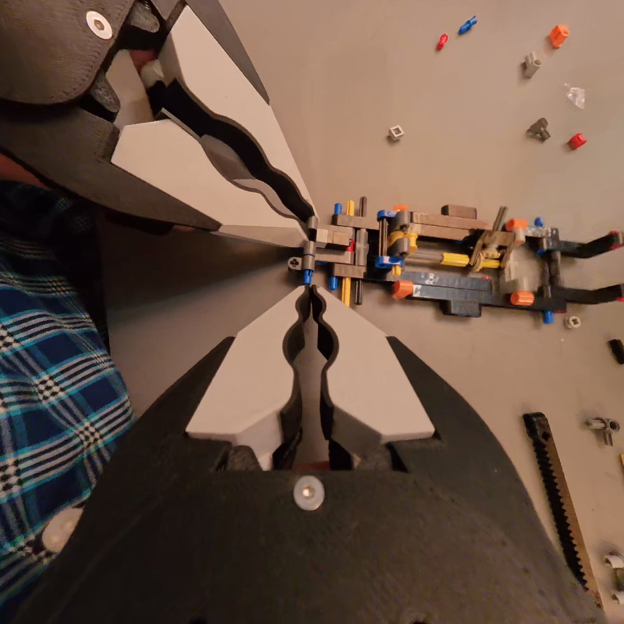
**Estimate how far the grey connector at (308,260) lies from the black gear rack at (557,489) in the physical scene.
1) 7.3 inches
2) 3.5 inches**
1

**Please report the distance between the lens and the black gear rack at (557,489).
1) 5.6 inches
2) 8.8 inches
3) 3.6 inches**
1

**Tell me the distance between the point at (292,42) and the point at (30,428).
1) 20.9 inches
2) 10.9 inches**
2

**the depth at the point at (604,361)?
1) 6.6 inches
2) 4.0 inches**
1

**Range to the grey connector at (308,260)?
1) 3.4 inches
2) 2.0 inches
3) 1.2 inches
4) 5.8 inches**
4

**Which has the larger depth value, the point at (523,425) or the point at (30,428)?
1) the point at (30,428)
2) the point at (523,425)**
2

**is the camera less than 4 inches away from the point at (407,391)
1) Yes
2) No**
1

